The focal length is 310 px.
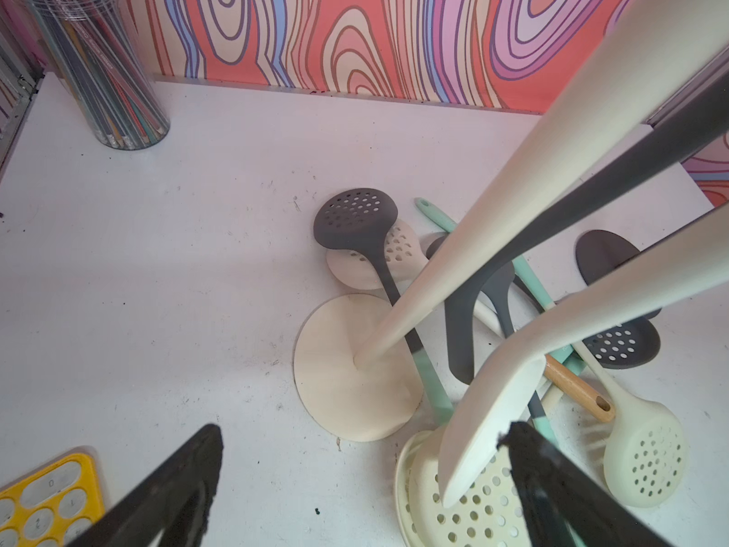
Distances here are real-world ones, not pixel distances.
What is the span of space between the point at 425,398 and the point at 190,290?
0.868ft

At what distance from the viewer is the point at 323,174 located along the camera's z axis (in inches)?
16.65

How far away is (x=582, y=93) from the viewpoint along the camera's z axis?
7.2cm

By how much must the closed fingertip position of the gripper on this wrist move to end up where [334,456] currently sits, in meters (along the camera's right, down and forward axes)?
(-0.028, 0.106, 0.183)

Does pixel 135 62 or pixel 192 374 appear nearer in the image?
pixel 192 374

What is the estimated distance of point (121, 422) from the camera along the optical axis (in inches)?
10.12

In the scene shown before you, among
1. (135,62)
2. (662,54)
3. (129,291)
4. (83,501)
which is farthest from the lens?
(135,62)

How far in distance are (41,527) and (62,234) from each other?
0.788ft

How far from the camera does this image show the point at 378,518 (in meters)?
0.267

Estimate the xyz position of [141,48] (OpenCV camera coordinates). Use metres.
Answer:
(-0.316, -0.298, 0.425)

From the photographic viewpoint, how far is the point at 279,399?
0.952ft

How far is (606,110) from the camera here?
2.75 inches

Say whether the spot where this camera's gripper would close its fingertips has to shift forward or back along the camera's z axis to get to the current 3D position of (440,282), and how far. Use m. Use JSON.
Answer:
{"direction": "forward", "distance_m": 0.051}

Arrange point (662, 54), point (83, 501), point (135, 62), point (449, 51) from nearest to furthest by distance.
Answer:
point (662, 54) → point (83, 501) → point (135, 62) → point (449, 51)

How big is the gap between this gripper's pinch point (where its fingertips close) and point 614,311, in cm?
8.9

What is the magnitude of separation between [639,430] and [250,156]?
52.3 cm

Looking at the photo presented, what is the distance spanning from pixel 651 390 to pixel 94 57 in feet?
2.320

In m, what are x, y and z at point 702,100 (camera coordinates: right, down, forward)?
(0.092, -0.044, 0.082)

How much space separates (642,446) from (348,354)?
29.9cm

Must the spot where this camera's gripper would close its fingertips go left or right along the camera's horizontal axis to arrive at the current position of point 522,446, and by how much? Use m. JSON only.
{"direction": "right", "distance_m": 0.045}

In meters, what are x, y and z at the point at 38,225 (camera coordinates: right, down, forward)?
(-0.333, -0.046, 0.310)

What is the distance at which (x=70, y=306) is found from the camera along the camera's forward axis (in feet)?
0.938

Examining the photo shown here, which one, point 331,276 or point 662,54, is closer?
point 662,54

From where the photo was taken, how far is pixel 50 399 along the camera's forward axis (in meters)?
0.253

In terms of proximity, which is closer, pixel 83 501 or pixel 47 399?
pixel 83 501

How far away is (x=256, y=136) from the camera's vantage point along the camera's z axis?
0.427 metres

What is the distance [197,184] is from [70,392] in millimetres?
230
